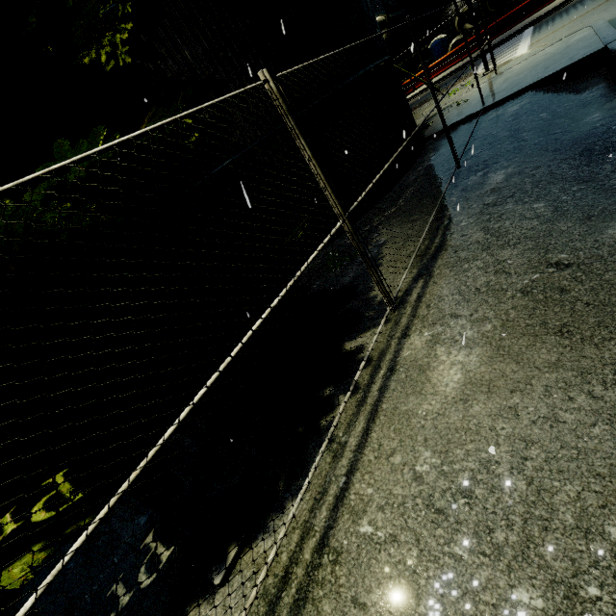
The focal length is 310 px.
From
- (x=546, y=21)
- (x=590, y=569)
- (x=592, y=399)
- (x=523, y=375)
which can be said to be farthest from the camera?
(x=546, y=21)

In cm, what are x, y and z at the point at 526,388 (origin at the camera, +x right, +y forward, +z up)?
(182, 257, -67)

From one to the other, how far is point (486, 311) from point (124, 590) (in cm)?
478

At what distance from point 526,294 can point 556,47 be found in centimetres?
1347

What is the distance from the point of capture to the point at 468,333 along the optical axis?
10.8ft

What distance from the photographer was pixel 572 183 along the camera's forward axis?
4.75 meters

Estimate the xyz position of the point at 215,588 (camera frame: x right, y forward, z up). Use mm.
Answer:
(-795, 2637, -2402)

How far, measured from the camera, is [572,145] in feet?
18.2

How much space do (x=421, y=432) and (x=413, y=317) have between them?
1641 mm

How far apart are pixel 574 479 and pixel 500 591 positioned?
86 cm

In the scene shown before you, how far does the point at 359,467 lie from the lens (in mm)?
2781

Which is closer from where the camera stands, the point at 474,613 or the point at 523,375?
the point at 474,613

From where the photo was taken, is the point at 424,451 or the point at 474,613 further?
the point at 424,451

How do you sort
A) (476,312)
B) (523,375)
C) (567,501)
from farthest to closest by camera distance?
(476,312) > (523,375) > (567,501)

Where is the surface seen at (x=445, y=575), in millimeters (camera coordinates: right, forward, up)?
(914, 2053, -1780)

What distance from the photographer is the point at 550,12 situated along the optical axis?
2105 centimetres

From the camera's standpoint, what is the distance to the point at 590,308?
9.60 feet

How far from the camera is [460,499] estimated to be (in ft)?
7.36

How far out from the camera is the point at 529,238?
402cm

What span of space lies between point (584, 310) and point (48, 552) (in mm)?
4785

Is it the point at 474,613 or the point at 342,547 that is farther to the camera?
the point at 342,547

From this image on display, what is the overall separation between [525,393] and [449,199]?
4804mm

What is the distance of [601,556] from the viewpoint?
182 centimetres
